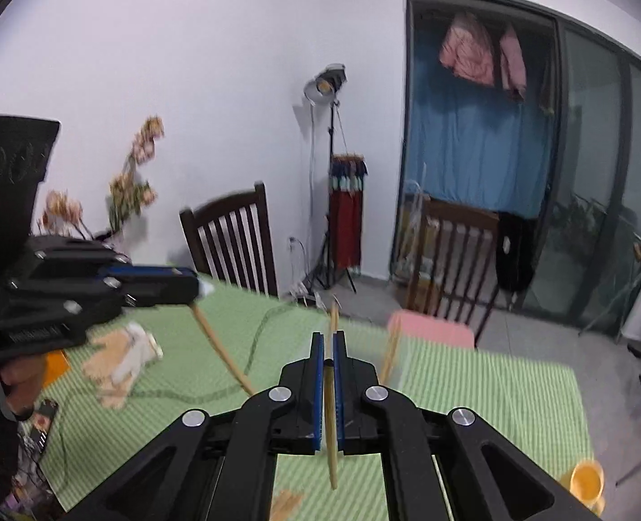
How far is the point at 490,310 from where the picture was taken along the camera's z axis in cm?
98.0

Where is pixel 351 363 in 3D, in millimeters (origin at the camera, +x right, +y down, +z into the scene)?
(11, 39, 99)

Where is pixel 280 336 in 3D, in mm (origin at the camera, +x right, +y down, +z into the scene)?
(-95, 179, 632)

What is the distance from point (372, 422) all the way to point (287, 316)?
64.7 cm

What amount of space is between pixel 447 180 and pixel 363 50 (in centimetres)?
175.5

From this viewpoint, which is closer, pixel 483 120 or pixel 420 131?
pixel 483 120

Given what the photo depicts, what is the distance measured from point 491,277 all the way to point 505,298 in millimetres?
270

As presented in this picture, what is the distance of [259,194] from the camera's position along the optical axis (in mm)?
1105

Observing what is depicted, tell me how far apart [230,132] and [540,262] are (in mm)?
2273

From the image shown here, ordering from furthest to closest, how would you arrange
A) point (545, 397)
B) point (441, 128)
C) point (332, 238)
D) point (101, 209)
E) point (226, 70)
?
point (441, 128) > point (332, 238) > point (226, 70) > point (101, 209) > point (545, 397)

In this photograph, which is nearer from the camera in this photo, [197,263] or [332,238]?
[197,263]

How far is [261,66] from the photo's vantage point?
1132mm

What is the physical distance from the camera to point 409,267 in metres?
2.221

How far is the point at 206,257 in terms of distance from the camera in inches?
35.29

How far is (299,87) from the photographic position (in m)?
1.483

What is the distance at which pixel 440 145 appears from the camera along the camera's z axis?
255.1 centimetres

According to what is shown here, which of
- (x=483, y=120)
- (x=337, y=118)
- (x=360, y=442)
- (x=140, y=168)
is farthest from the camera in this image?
(x=483, y=120)

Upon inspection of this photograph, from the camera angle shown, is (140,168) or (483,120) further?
(483,120)

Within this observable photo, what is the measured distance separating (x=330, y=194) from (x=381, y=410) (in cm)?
173.1

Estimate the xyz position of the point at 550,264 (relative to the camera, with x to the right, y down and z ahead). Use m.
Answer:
(1.789, 0.014, 1.616)

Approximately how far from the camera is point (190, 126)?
2.946 ft

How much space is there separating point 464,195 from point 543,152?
1.055m

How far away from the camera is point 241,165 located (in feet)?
4.065
